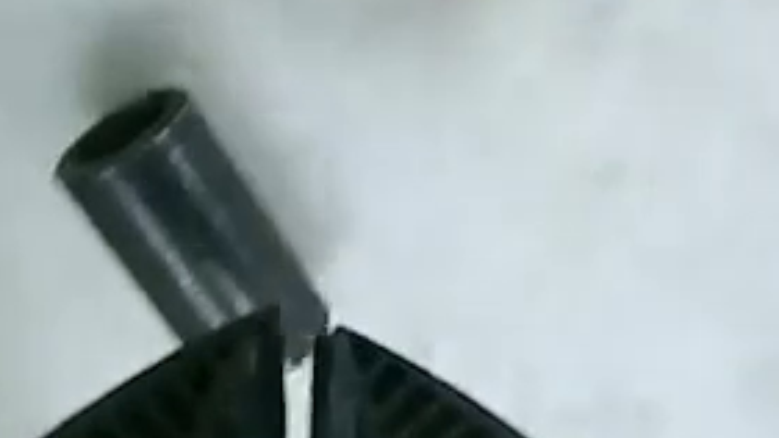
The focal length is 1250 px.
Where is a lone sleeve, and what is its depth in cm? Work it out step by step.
Location: (181, 214)
Endpoints: (137, 279), (257, 199)
Apparent span = sqrt((257 - 137)^2 + (279 - 199)^2) = 144 px
Real span ≈ 1.7 cm
Depth = focal length * real span / apparent span = 1250 * 1.7 / 144 = 14.8 cm
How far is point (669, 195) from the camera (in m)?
0.15
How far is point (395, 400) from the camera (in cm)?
11.6
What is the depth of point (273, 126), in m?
0.16
